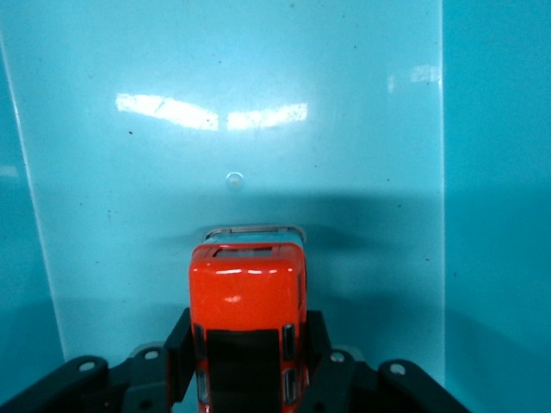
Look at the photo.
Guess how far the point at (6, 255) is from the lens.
Roughly 15.8 cm.
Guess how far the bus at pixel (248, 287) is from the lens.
Roughly 12.5 cm.
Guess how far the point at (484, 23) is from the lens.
Roughly 13.7 cm.
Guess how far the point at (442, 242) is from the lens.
Roughly 17.8 cm.
